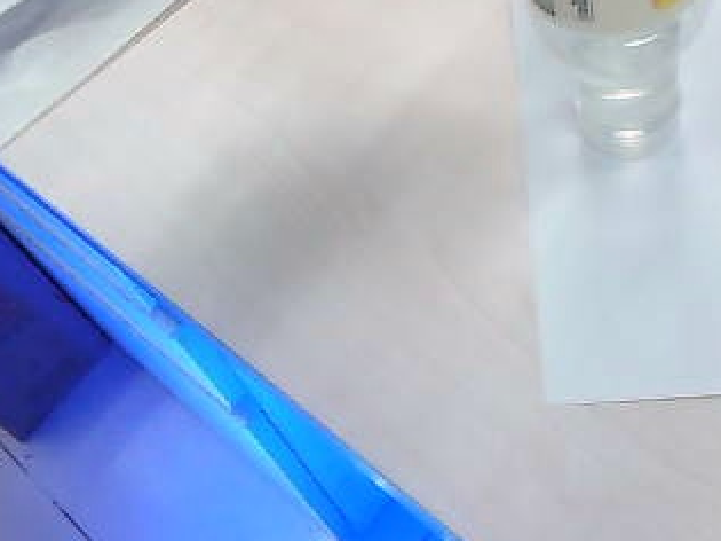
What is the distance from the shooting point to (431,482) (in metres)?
0.389

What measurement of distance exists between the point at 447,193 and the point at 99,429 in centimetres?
102.3

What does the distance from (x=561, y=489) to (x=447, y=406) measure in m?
0.051

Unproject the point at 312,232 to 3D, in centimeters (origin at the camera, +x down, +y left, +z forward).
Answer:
(-1.7, 2.1, 45.5)

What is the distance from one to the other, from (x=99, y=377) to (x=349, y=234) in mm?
1030

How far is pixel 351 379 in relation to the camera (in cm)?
41.7

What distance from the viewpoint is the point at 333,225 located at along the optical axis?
1.491ft

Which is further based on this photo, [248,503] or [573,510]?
[248,503]

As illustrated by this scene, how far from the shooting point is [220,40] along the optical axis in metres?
0.528

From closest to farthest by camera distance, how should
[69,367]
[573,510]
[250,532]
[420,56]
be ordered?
[573,510] → [420,56] → [250,532] → [69,367]

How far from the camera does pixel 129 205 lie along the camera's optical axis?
487mm

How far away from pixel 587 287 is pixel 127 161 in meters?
0.228

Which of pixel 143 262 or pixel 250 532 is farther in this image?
pixel 250 532

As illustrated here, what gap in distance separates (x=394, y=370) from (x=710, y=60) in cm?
19.4

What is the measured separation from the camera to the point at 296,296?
44.1 centimetres

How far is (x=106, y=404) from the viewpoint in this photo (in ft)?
4.547

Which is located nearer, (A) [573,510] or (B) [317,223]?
(A) [573,510]

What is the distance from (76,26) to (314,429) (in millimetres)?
272

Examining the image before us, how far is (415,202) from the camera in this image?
450 mm

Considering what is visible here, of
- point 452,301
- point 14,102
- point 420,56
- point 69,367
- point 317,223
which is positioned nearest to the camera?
point 452,301

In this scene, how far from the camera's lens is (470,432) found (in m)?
0.395

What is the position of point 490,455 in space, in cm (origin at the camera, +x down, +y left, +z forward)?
(6.6, -4.7, 38.9)

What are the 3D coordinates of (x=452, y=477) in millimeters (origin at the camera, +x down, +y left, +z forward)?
(75, -33, 388)
